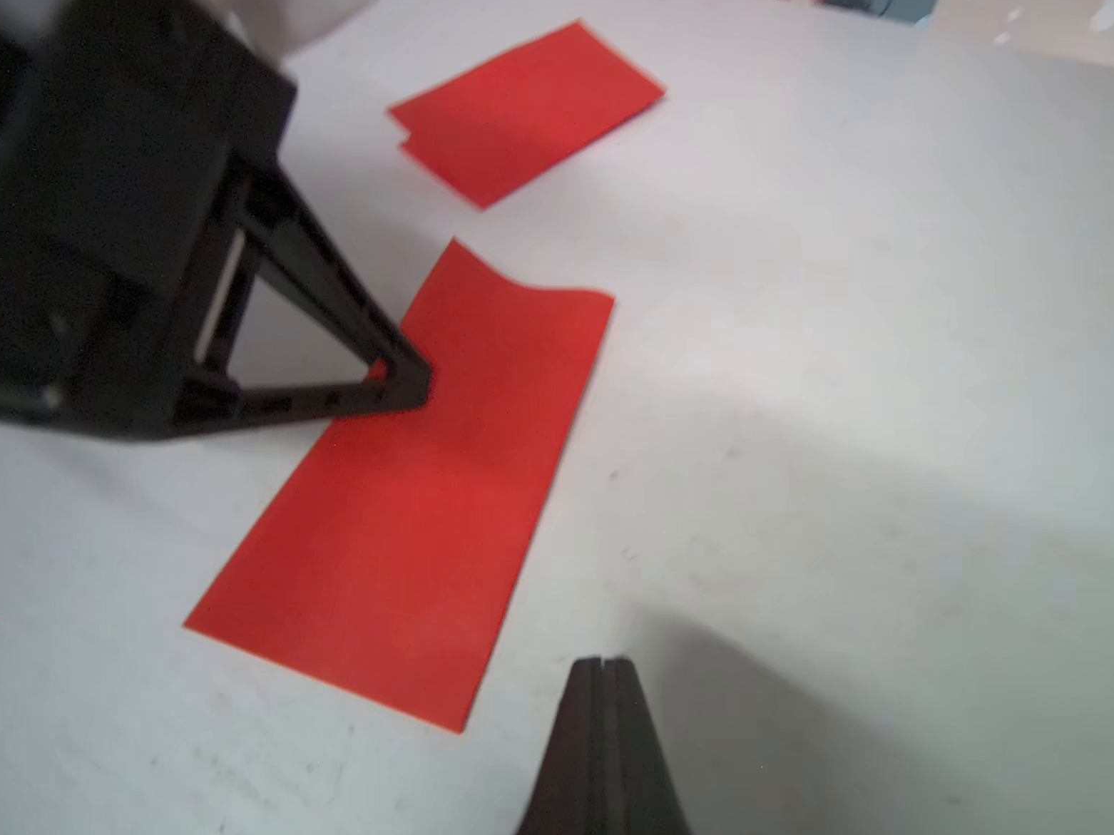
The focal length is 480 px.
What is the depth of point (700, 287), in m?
0.209
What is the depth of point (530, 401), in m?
0.173
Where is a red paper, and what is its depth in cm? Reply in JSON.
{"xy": [366, 581], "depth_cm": 13.9}
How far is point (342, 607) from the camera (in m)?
0.135
